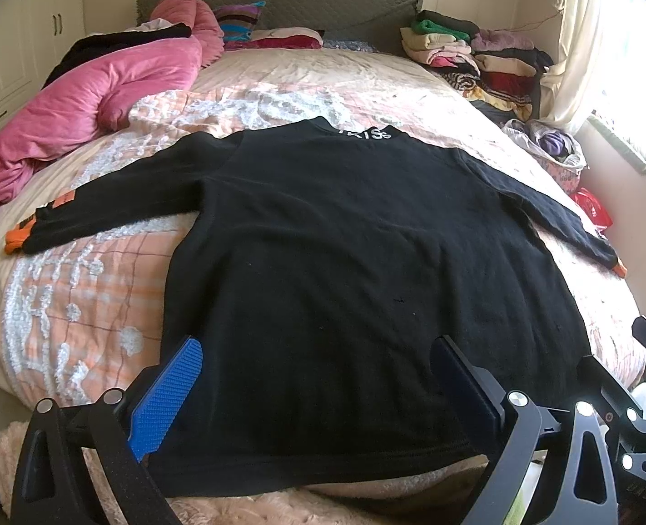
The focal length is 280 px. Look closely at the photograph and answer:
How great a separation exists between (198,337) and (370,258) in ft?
0.497

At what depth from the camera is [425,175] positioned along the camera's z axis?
13.89 inches

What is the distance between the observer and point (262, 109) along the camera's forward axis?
18.98 inches

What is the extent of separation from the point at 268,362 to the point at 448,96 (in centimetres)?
104.6

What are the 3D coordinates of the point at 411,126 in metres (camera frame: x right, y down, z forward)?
(0.181, -0.272, 0.498)

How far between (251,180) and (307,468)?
0.277 meters

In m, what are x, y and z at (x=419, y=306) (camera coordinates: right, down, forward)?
(0.079, 0.035, 0.217)

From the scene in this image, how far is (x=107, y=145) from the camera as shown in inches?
15.05

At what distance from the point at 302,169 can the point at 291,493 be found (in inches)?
12.72

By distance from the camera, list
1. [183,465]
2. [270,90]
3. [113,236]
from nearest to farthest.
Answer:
1. [183,465]
2. [113,236]
3. [270,90]

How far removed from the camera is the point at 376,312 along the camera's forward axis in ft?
0.684

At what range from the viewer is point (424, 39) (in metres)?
1.206

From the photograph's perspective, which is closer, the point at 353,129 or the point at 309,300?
the point at 309,300

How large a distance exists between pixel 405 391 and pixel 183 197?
0.280 m

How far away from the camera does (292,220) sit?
0.254 metres

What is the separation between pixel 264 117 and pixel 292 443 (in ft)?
1.638

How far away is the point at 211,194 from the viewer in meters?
0.250

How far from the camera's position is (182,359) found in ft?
0.294

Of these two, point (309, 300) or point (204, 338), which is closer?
point (204, 338)

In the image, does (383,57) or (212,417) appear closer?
(212,417)

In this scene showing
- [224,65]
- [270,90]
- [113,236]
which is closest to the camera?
[113,236]

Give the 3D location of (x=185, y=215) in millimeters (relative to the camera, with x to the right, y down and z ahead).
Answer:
(-143, -49, 266)

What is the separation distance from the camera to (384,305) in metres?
0.213
